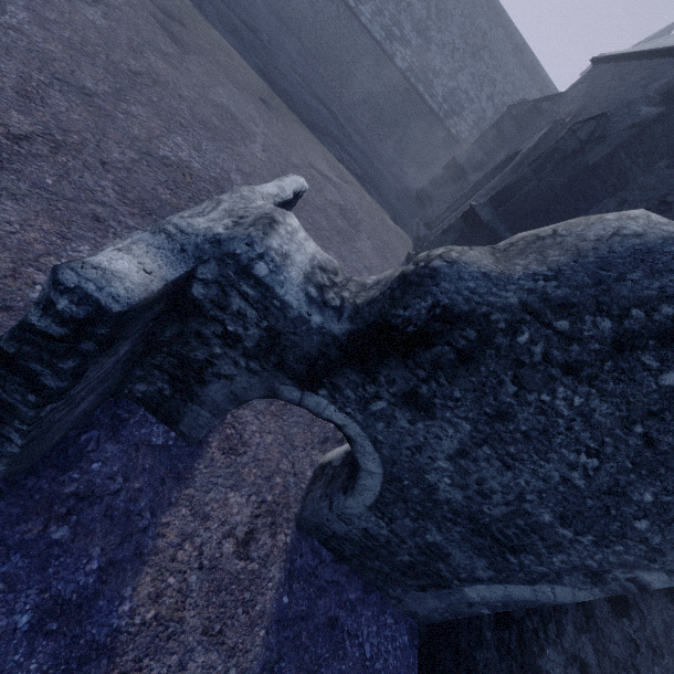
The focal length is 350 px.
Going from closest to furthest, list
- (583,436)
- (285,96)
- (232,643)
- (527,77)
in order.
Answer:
(583,436) < (232,643) < (285,96) < (527,77)

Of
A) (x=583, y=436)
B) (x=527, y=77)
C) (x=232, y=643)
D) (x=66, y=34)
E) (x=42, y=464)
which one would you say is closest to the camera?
(x=583, y=436)

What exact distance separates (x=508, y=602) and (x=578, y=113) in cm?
1328

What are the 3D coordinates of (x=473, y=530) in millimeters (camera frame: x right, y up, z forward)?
(1110, -1581, 2853)

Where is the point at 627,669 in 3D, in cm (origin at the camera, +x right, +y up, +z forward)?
(206, -236, 247)

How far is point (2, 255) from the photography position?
118 inches

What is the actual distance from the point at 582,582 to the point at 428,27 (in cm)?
2693

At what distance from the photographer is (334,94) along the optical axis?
18.0 meters

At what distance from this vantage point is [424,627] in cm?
373

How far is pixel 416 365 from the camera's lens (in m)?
2.19

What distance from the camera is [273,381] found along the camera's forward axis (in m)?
2.56

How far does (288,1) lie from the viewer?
19.6 m

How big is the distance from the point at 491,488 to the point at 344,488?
1294 millimetres

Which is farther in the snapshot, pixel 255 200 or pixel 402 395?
pixel 255 200

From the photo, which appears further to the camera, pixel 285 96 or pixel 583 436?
pixel 285 96

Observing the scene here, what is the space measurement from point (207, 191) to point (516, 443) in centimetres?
549

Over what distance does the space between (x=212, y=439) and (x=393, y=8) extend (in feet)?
84.6

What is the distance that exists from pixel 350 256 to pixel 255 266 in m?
6.21

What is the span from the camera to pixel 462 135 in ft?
70.7

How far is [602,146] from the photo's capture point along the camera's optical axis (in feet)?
27.3

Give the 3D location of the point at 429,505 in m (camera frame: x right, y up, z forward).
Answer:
(0.74, -1.36, 2.83)

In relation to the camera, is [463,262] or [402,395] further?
[402,395]

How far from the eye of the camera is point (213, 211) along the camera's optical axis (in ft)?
7.62
